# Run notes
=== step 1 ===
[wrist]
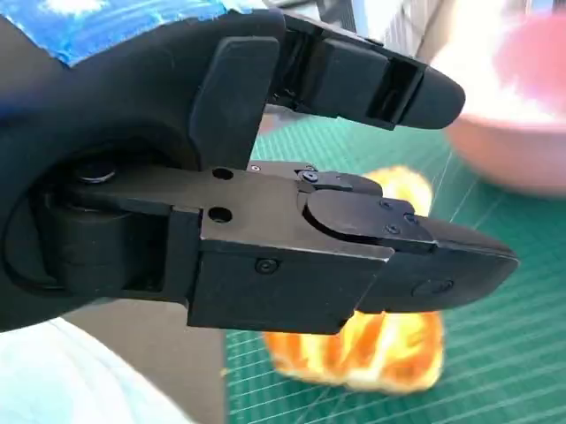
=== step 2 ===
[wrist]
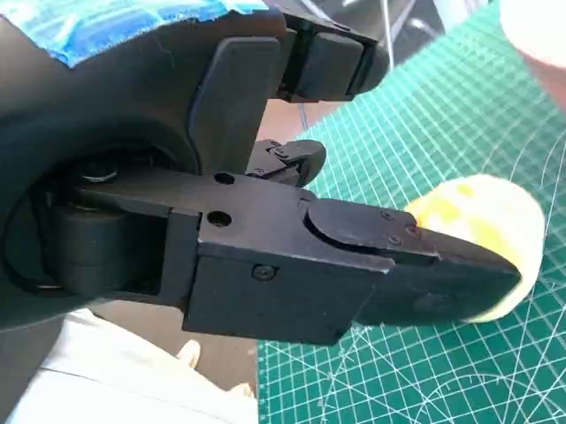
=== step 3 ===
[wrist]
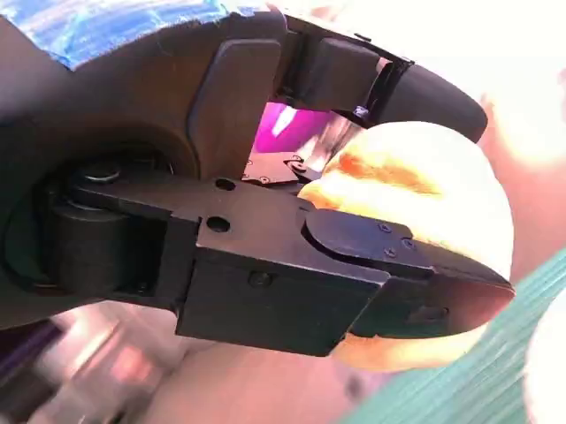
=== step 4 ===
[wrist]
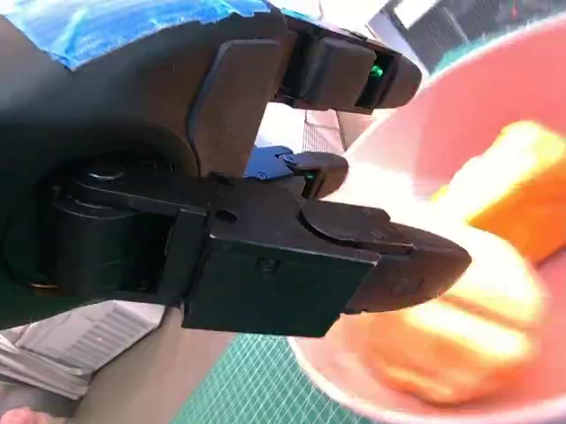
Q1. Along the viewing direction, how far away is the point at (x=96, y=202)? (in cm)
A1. 5.4 cm

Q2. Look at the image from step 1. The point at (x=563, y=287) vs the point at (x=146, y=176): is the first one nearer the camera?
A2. no

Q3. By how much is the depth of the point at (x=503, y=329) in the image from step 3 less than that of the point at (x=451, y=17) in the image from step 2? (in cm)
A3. 78.8 cm

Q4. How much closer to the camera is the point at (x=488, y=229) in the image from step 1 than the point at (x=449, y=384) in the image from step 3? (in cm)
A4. 5.9 cm

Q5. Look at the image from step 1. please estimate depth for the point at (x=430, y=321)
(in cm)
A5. 20.6 cm

